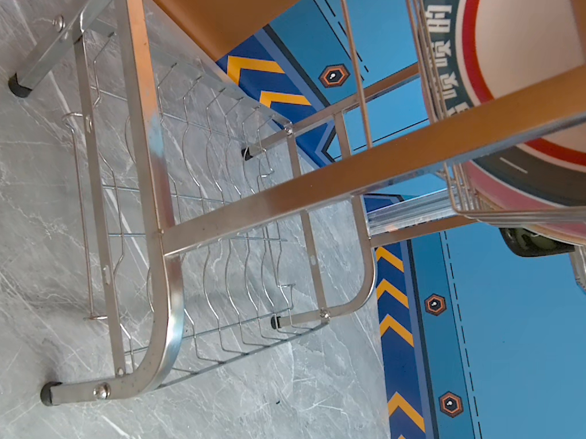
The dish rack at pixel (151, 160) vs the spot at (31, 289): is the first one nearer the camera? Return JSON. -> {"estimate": true}
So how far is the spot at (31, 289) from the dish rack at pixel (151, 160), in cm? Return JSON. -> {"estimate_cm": 15.5}
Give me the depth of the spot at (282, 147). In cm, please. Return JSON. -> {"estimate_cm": 67.3}
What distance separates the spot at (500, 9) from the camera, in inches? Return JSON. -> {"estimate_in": 9.5}
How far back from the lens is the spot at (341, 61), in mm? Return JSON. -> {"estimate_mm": 619}
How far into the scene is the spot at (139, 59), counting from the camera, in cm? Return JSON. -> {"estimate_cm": 21.0}
